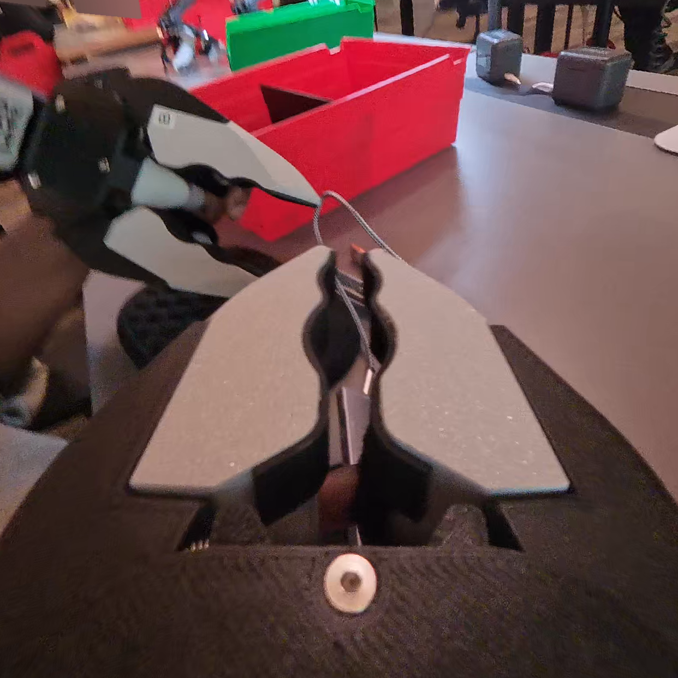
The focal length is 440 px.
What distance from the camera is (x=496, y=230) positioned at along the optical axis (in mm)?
356

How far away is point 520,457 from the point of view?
7.1 cm

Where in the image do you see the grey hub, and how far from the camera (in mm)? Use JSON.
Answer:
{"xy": [350, 426], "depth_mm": 238}

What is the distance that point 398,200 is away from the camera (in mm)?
418

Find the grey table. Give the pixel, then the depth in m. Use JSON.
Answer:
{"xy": [619, 267], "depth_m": 0.302}

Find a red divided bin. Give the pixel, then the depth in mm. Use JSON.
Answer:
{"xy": [337, 120], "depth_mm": 360}

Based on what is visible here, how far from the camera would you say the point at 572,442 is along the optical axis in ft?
0.238

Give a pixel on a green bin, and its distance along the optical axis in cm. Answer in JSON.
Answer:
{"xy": [297, 28], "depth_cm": 74.3}

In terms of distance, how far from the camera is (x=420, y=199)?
1.352ft

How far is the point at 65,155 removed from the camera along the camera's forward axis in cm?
21.1

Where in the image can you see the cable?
(366, 229)

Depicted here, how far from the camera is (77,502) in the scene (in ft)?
0.218

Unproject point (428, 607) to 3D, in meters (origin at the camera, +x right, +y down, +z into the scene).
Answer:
(0.010, 0.028, 0.053)

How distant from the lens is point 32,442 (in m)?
0.282
